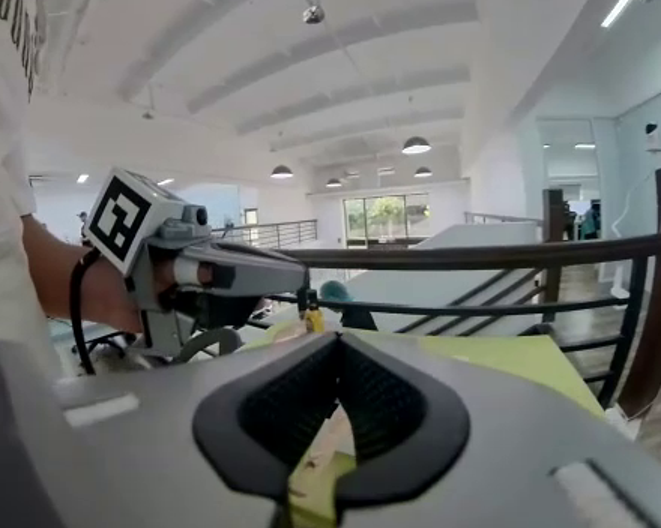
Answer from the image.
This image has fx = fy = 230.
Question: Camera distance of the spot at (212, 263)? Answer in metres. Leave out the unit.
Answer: 0.179

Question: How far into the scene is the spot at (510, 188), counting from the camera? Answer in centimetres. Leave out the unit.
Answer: 279.4

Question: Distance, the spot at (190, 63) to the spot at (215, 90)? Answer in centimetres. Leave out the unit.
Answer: 99.8

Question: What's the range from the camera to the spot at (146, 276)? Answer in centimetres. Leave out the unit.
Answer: 16.4

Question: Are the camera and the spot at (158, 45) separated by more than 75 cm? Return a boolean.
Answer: True

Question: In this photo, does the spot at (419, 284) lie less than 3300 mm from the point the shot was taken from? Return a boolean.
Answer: True

